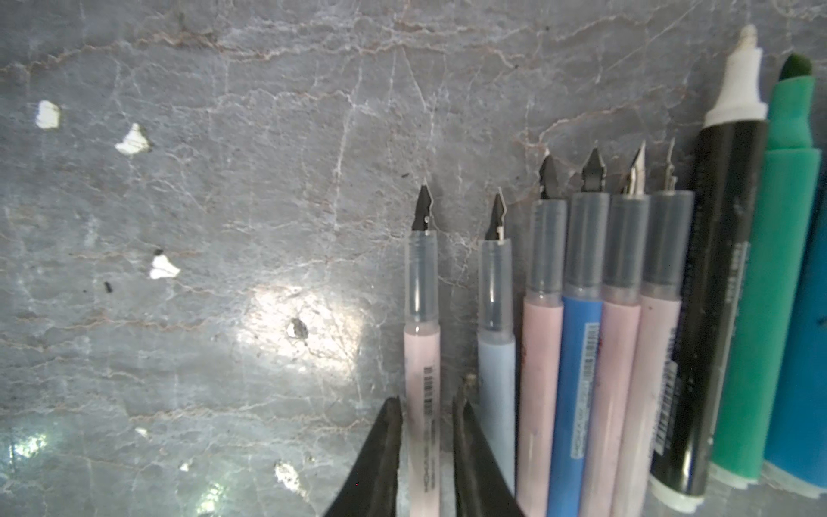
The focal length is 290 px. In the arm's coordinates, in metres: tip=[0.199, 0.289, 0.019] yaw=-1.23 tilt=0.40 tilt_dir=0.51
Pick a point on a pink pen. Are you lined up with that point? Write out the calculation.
Pink pen: at (420, 349)
Where the gripper would land: (420, 415)
Gap right in the image ≈ 0.000 m
Gap up in the image ≈ 0.021 m
Image right, in the arm's axes = (cos(yaw), sin(yaw)) = (cos(-1.23), sin(-1.23)) = (0.334, -0.942)
Image up, in the arm's axes = (-sin(yaw), cos(yaw)) = (0.942, 0.334)
Move = gap right × image right + gap up × image up = 0.000 × (0.334, -0.942) + 0.021 × (0.942, 0.334) = (0.020, 0.007) m
New position = tip + move = (0.199, 0.289) + (0.020, 0.007) = (0.219, 0.296) m
Distance to move = √(0.020² + 0.007²) = 0.021 m
Lined up (within 0.02 m)? 0.021 ≥ 0.02, so no
